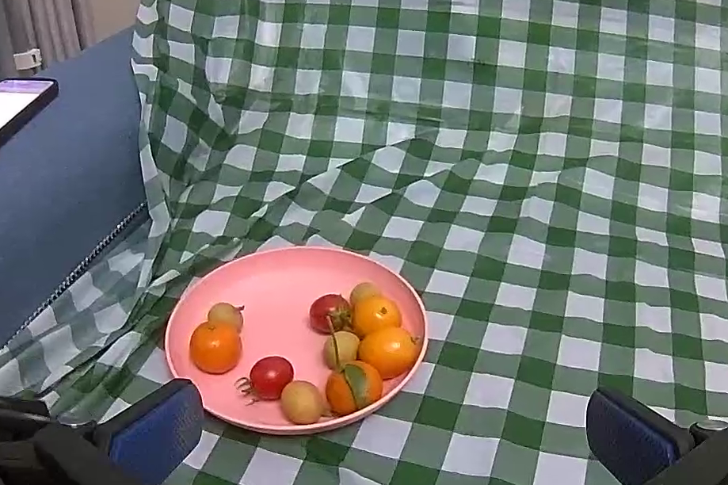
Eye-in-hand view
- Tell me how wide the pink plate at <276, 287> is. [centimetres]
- About 19.8 cm.
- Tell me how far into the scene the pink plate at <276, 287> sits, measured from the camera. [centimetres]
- About 50.2 cm.
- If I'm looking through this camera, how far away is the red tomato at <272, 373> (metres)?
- About 0.400 m.
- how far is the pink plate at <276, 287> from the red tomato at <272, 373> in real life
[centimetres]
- About 11.7 cm.
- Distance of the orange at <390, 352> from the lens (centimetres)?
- About 41.0 cm.
